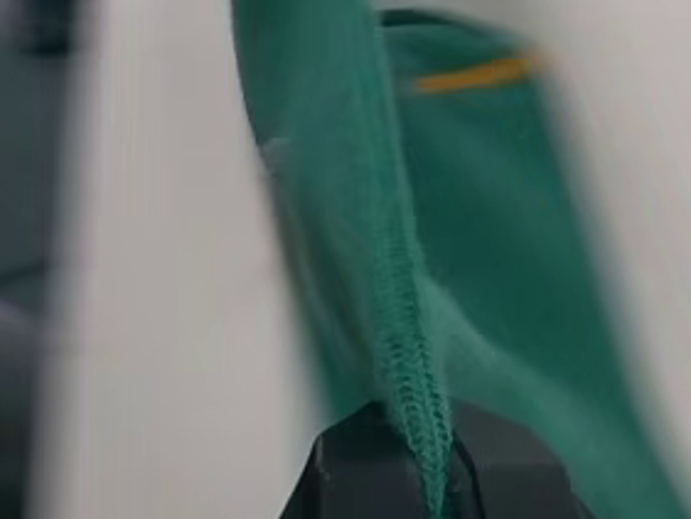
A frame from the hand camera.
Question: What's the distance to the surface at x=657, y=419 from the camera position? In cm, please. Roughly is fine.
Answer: 21

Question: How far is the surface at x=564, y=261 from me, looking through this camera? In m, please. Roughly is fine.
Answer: 0.23

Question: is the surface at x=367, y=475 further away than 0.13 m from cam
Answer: No

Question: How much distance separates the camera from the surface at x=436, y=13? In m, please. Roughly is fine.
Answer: 0.28

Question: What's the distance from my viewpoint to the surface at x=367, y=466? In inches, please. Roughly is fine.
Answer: 3

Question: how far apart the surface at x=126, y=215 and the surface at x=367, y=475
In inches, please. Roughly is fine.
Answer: 7

